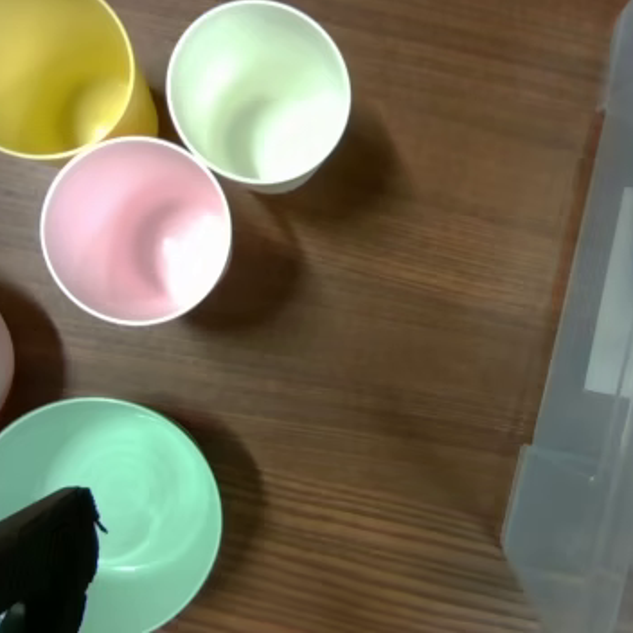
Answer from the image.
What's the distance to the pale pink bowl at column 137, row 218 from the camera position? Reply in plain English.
Roughly 12.2 in from the viewpoint.
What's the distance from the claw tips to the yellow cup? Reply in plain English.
approx 11.7 in
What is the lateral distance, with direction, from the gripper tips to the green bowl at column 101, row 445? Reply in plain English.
5.9 in to the left to line up with the green bowl at column 101, row 445.
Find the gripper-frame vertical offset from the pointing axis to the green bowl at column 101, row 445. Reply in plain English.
The up/down move of the end effector in its own frame that lines it up with the green bowl at column 101, row 445 is 5.2 in down.
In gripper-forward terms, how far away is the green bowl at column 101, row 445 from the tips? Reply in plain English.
Roughly 7.1 in ahead of the tips.
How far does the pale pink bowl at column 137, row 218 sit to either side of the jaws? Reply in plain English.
From here, 5.1 in to the left.
